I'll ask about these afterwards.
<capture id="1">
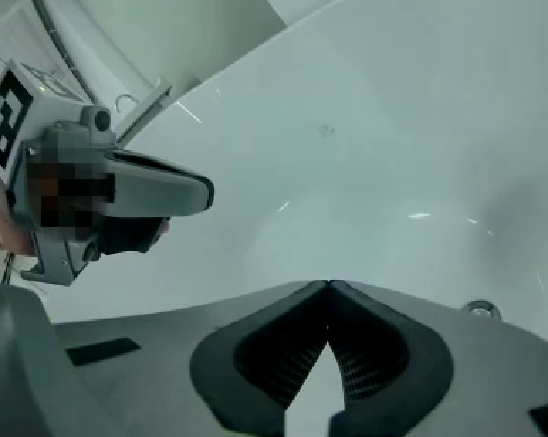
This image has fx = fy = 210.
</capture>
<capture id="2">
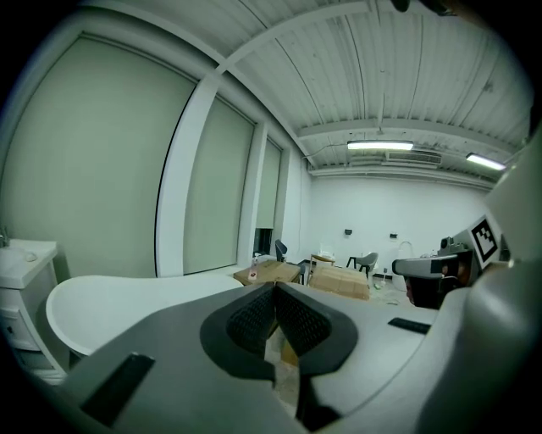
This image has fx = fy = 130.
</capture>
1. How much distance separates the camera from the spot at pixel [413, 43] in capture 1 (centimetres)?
Depth: 16.0 cm.
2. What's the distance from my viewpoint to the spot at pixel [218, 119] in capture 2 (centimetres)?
132.9 cm from the camera.
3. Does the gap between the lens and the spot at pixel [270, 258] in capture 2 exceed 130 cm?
Yes
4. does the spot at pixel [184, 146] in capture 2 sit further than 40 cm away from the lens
Yes
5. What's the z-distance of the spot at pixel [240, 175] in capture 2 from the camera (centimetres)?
Looks like 176.9 cm.
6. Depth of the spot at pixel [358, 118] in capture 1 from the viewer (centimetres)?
30.9 cm from the camera.
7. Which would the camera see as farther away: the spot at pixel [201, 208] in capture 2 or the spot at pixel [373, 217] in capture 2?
The spot at pixel [373, 217] in capture 2 is the more distant one.
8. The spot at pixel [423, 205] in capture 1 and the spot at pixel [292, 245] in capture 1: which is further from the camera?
the spot at pixel [292, 245] in capture 1
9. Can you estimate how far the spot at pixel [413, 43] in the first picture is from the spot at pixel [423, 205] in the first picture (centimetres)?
They're about 31.6 cm apart.
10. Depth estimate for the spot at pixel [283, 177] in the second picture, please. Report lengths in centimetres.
The spot at pixel [283, 177] in the second picture sits about 257.2 cm away.
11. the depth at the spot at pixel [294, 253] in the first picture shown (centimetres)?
62.0 cm.
